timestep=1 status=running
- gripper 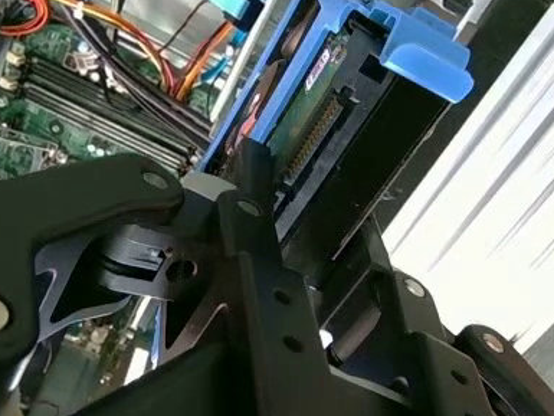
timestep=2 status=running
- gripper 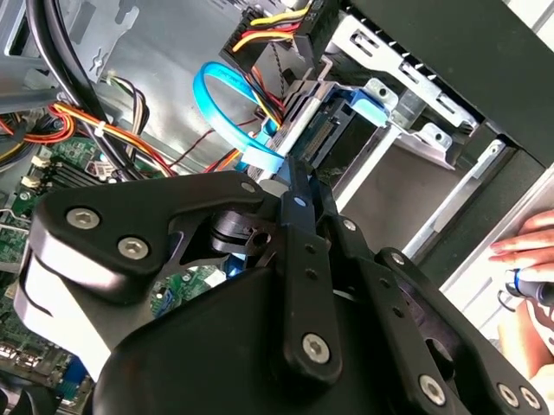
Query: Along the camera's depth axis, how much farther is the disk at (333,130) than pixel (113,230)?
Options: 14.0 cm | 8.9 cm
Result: 8.9 cm
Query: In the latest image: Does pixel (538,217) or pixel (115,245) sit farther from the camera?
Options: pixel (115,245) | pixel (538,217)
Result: pixel (538,217)
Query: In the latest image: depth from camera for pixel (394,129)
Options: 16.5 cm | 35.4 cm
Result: 16.5 cm
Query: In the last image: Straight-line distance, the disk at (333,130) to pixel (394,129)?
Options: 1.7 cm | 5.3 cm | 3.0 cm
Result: 3.0 cm
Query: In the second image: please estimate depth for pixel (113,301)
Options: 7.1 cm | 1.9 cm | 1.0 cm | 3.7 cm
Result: 7.1 cm
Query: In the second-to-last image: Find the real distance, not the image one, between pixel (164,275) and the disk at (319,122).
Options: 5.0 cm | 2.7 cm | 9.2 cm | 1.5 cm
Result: 5.0 cm
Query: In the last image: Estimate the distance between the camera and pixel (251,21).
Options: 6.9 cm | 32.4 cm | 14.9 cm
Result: 14.9 cm
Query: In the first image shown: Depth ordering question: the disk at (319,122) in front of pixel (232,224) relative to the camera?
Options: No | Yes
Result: No
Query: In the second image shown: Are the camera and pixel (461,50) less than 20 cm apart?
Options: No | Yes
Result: Yes
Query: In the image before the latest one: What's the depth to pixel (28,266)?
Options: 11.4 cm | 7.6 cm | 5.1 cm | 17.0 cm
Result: 7.6 cm
